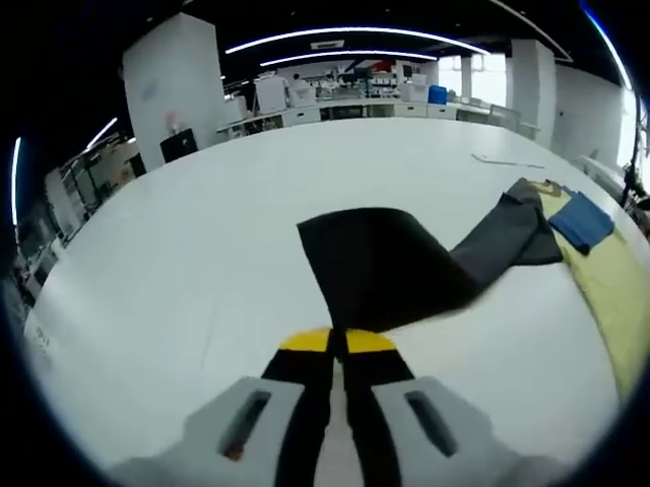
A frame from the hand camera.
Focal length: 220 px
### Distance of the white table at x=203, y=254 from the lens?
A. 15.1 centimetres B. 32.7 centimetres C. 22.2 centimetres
C.

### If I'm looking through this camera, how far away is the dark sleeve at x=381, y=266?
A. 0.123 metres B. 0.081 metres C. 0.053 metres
A.

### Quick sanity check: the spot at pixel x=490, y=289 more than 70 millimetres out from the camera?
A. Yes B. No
A.

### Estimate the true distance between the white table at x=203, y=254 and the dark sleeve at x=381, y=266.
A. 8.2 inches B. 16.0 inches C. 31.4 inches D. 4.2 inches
A.

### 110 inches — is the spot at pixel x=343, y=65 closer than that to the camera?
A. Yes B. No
B.

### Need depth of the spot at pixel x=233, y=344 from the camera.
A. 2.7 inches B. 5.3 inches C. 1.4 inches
B.

